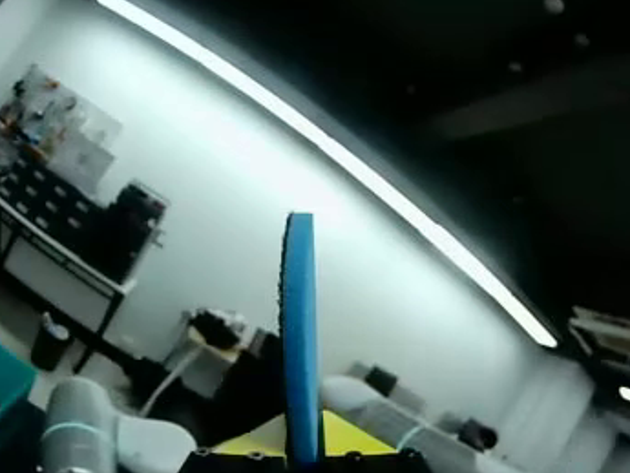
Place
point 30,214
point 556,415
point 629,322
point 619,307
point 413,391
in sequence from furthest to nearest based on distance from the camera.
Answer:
point 556,415, point 413,391, point 619,307, point 629,322, point 30,214

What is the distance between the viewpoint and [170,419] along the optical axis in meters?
2.49

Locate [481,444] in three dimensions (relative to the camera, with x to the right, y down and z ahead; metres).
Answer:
(1.558, 1.896, 2.958)

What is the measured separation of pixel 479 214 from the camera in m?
3.55

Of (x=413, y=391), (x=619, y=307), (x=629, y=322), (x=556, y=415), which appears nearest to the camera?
(x=629, y=322)

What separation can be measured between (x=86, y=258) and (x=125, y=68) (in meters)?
1.68

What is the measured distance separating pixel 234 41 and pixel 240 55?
16.2cm

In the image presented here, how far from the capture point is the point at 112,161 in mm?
2470

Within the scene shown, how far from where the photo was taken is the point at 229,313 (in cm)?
284.2

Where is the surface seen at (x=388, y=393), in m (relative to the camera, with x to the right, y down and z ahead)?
(0.671, 1.417, 3.257)

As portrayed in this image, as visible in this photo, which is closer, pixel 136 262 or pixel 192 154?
pixel 136 262

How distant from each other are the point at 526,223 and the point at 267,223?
8.707ft

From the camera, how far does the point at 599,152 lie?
2.14m

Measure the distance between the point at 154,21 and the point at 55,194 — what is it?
148.0cm

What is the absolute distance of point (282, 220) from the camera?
3.24 meters

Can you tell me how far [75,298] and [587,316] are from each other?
454.3cm

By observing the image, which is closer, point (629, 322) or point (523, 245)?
point (629, 322)

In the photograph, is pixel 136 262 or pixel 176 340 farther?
pixel 176 340

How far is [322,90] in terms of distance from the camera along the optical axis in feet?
9.83

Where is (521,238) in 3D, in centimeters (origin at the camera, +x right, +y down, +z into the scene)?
(221.0, -1.5, 372.5)

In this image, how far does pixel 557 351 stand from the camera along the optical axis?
4.20 metres

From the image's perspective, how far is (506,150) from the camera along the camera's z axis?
293.3 cm

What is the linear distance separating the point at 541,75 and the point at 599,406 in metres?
6.24
